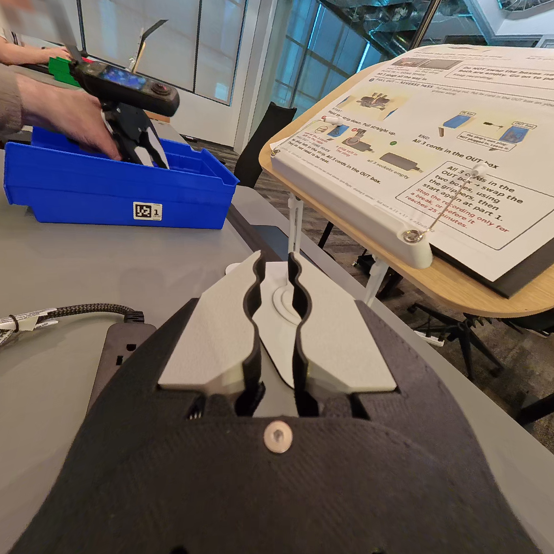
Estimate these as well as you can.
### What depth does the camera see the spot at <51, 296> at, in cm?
23.8 cm

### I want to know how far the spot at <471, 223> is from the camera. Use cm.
16.3 cm

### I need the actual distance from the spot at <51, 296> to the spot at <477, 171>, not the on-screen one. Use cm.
40.0 cm

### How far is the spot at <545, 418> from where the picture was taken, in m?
1.393 m

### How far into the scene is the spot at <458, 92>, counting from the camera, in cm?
23.5 cm

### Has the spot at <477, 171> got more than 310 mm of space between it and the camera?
no

